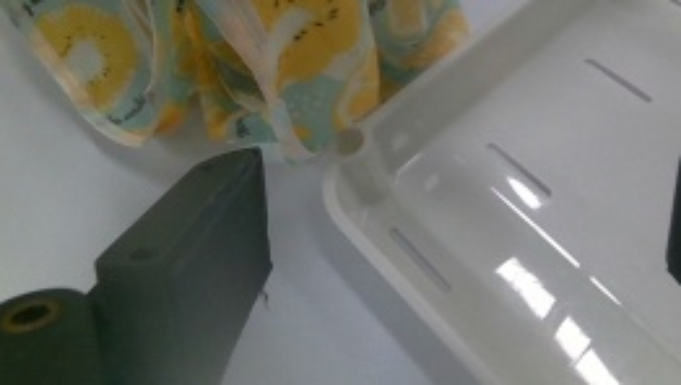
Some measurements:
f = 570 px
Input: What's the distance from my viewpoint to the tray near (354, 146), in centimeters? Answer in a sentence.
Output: Seen from the camera, the tray near (354, 146) lies at a depth of 21.5 cm.
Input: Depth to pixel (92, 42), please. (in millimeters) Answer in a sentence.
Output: Looking through the camera, pixel (92, 42) is about 254 mm away.
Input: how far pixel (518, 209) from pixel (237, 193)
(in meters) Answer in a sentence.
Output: As the crow flies, pixel (518, 209) to pixel (237, 193) is 0.158 m.
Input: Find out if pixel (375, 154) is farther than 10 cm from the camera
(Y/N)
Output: Y
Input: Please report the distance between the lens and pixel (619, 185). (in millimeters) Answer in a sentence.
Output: Pixel (619, 185) appears at a camera distance of 214 mm.
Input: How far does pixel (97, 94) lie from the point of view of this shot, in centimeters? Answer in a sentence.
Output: Seen from the camera, pixel (97, 94) lies at a depth of 26.0 cm.
